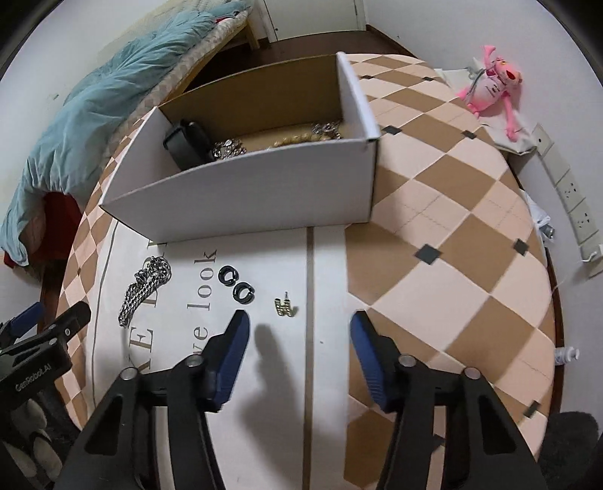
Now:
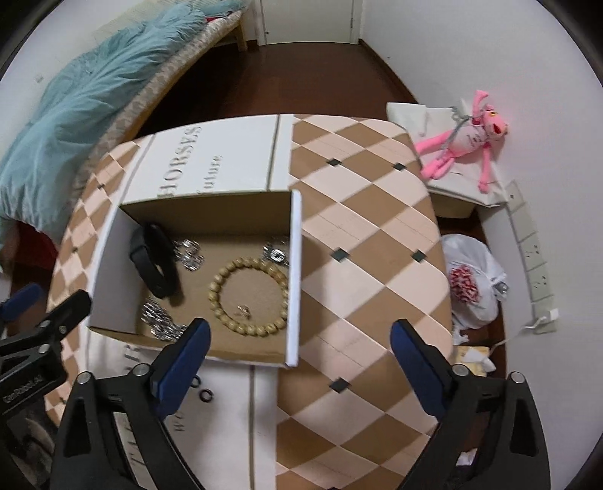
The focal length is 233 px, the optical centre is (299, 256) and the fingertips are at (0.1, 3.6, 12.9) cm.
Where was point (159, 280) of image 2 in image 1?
[195, 158]
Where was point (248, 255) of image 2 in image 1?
[294, 135]
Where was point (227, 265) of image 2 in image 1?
[272, 144]
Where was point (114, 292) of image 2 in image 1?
[140, 181]
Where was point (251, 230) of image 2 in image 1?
[295, 120]
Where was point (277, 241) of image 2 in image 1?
[326, 123]
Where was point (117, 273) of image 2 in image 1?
[147, 164]
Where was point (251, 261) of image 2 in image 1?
[299, 137]
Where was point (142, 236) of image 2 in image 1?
[178, 124]
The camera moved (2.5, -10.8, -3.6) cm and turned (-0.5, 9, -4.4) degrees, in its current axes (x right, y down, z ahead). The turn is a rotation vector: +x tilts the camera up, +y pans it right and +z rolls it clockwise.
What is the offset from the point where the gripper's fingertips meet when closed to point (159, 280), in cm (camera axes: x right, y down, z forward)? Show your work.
Same point in image 1: (195, 158)
Lens distortion: too large to triangulate
Estimated depth ≈ 18.2 cm
Right of the camera ≈ -12.6 cm
Down from the camera ≈ 2.2 cm
Offset = (right, down, depth) - fingertips = (-12.6, 2.2, 18.2) - (0.1, 3.6, 12.9) = (-12.7, -1.4, 5.3) cm
Between the fingers? no
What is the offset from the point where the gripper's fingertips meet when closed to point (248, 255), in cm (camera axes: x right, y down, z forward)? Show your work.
Same point in image 1: (294, 135)
Lens distortion: too large to triangulate
Estimated depth ≈ 22.2 cm
Right of the camera = (x - centre x) · depth / focal length = (248 - 299) · 22.2 / 233 = -4.9 cm
Down from the camera = (y - centre y) · depth / focal length = (255 - 256) · 22.2 / 233 = -0.1 cm
Offset = (right, down, depth) - fingertips = (-4.9, -0.1, 22.2) - (0.1, 3.6, 12.9) = (-5.0, -3.7, 9.3) cm
Between the fingers? no
